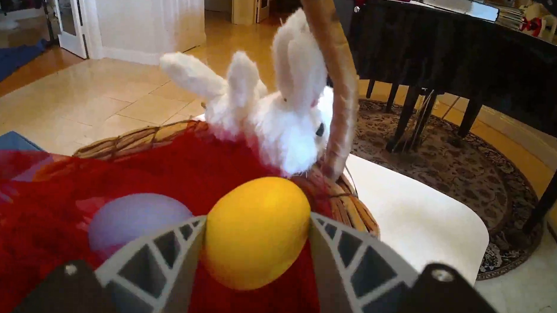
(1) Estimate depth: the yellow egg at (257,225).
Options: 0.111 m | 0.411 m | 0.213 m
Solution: 0.111 m
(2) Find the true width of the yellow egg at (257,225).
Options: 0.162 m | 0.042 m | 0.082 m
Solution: 0.042 m
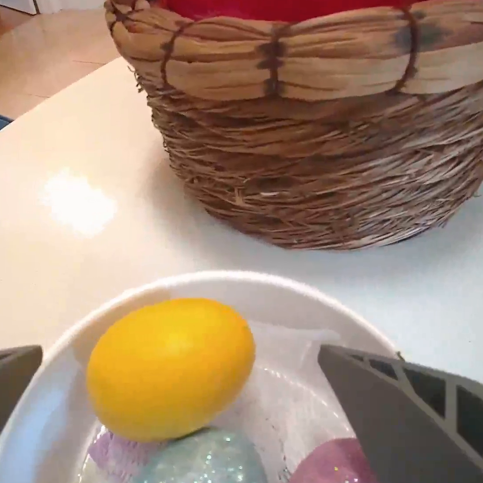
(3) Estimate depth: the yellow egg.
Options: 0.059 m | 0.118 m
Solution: 0.118 m
